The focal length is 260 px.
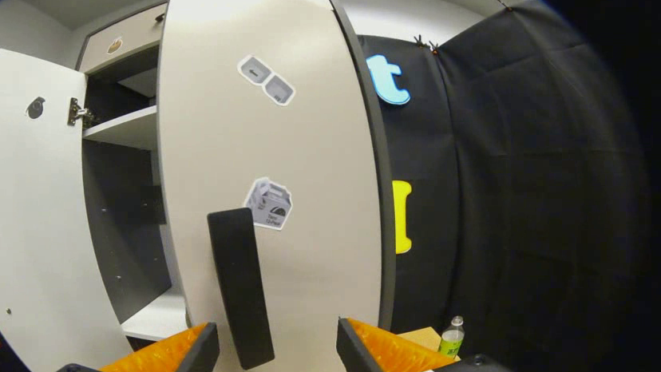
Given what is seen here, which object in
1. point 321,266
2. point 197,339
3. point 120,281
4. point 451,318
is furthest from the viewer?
point 451,318

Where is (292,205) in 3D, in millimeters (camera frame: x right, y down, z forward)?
(-40, 24, 270)

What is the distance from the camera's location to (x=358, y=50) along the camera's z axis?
34.4 cm

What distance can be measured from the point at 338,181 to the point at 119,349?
1.749 ft

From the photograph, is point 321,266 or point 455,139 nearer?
point 321,266

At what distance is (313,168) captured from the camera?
0.942ft

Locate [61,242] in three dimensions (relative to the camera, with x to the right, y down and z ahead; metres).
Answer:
(-0.403, 0.087, 0.218)

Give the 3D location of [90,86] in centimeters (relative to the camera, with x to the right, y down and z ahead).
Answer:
(-44.9, -25.3, 30.4)

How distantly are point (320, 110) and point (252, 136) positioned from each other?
0.095 meters

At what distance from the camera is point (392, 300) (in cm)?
33.5

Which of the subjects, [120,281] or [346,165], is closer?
[346,165]

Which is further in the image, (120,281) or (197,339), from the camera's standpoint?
(120,281)

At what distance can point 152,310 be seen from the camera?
41.0 centimetres

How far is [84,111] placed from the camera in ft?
0.924

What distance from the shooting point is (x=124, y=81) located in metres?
0.404

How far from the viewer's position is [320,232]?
0.945 ft

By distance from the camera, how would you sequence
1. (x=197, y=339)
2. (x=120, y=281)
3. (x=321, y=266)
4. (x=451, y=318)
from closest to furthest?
(x=197, y=339)
(x=321, y=266)
(x=120, y=281)
(x=451, y=318)

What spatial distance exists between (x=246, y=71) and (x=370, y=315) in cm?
39.3

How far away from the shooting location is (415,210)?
1.007 m

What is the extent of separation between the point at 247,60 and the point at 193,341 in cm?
30.2

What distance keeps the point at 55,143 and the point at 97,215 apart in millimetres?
189

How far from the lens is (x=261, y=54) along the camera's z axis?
0.857ft

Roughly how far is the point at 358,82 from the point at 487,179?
82.7 cm
